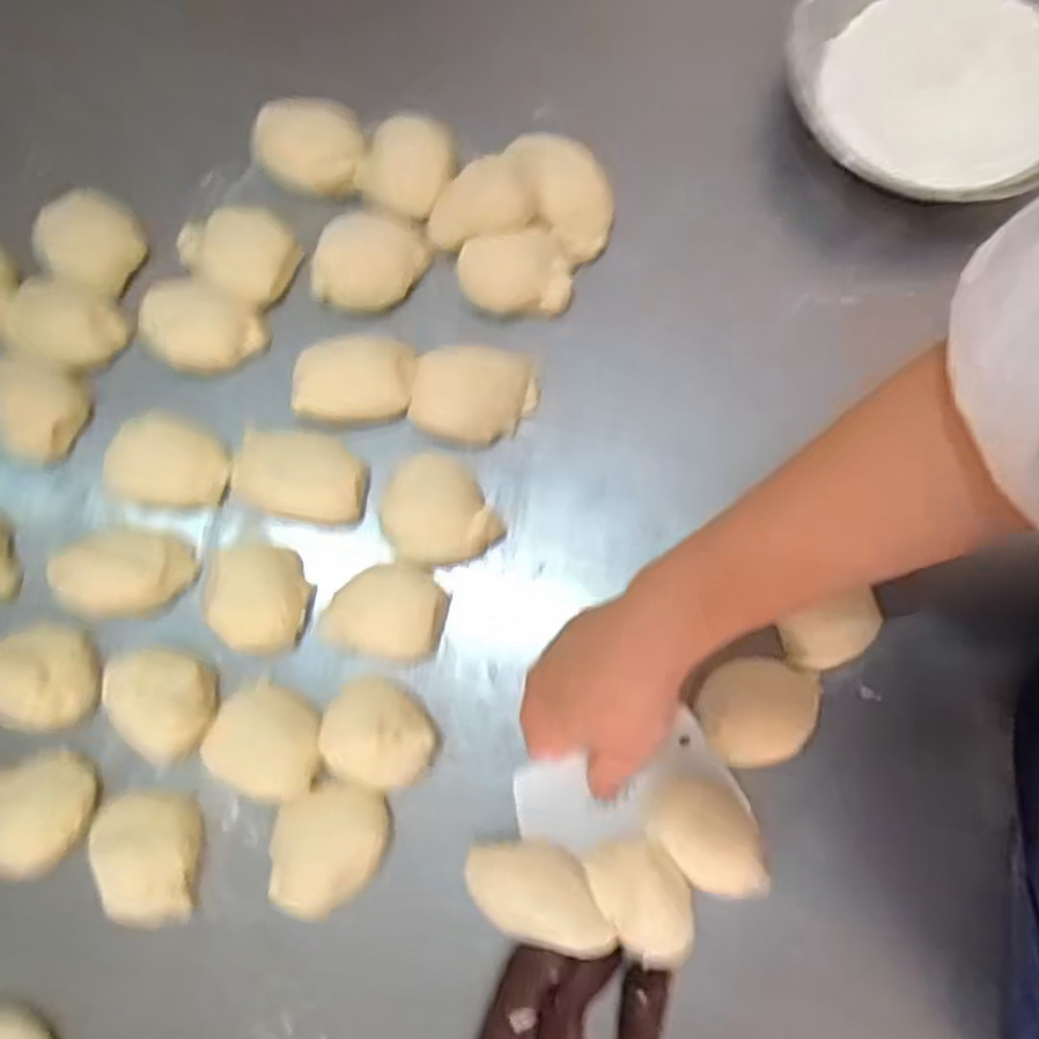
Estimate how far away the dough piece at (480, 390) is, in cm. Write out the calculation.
Edge pixels: (410, 394), (538, 394)
Real size ≈ 7.9 cm
Size in the image = 538 − 410 = 128 px
Focal length ≈ 870 px
Distance from the camera = focal length × real size / size in the image = 870 × 7.9 / 128 = 53.7 cm
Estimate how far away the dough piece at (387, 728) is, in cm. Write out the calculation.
Edge pixels: (318, 736), (440, 736)
Real size ≈ 7.0 cm
Size in the image = 440 − 318 = 122 px
Distance from the camera = focal length × real size / size in the image = 870 × 7.0 / 122 = 49.9 cm
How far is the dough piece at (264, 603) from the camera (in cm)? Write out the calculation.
Edge pixels: (258, 540), (258, 654)
Real size ≈ 6.8 cm
Size in the image = 654 − 540 = 114 px
Distance from the camera = focal length × real size / size in the image = 870 × 6.8 / 114 = 51.9 cm
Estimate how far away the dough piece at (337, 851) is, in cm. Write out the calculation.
Edge pixels: (324, 781), (324, 918)
Real size ≈ 7.8 cm
Size in the image = 918 − 781 = 137 px
Distance from the camera = focal length × real size / size in the image = 870 × 7.8 / 137 = 49.5 cm
